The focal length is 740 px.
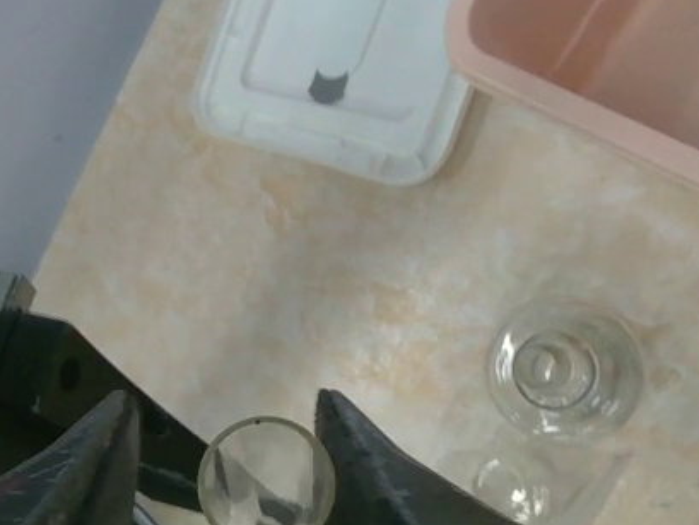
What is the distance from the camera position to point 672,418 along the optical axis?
413mm

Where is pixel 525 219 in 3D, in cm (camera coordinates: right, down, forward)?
(10.3, -2.5, 46.4)

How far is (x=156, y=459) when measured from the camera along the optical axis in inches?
7.08

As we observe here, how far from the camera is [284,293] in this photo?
53.1cm

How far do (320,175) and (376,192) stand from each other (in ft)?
0.154

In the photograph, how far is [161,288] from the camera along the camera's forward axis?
58.3 centimetres

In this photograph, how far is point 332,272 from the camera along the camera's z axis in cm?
51.6

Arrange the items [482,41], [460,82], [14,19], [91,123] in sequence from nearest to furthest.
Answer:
[482,41], [460,82], [14,19], [91,123]

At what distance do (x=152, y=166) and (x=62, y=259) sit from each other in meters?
0.127

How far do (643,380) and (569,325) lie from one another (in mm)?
48

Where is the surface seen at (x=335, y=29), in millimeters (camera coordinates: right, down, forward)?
(-12, -166, 541)

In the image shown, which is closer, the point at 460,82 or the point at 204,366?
the point at 460,82

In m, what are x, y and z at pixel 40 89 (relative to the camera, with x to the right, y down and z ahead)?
(-0.276, -0.155, 0.636)

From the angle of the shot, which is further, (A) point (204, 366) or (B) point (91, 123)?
(B) point (91, 123)

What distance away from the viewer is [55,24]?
61.9 cm

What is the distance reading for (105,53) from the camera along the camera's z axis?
67.1 cm

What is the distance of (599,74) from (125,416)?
1.317 feet

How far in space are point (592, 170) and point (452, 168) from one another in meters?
0.084

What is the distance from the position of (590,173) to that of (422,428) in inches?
7.13

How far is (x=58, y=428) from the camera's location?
0.513ft

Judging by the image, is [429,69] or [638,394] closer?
[638,394]

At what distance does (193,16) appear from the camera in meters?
0.611

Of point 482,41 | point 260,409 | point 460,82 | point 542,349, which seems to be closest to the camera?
point 482,41
